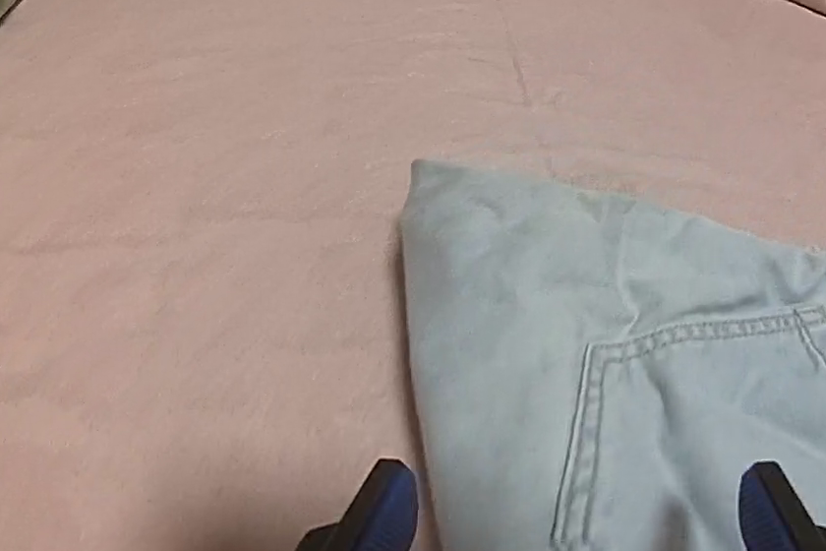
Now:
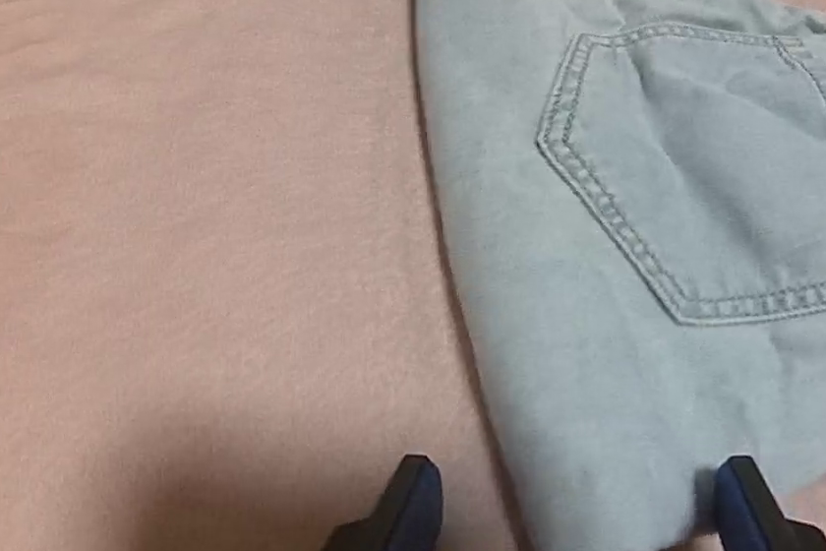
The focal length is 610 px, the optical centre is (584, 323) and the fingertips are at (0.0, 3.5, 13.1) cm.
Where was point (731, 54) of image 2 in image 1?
[751, 354]
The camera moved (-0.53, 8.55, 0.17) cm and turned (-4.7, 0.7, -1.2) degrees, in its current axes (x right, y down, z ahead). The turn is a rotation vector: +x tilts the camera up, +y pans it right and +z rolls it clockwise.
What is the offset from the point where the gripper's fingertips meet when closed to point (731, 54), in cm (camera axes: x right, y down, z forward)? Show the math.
Same point in image 1: (751, 354)
Lens distortion: too large to triangulate
Depth by eye ≈ 18.2 cm
Right of the camera ≈ 4.8 cm
Down from the camera ≈ -8.8 cm
Offset = (right, down, depth) − fingertips = (4.8, -8.8, 18.2) − (0.0, 3.5, 13.1) = (4.8, -12.3, 5.1) cm
Would closing now pinch that exact spot? no
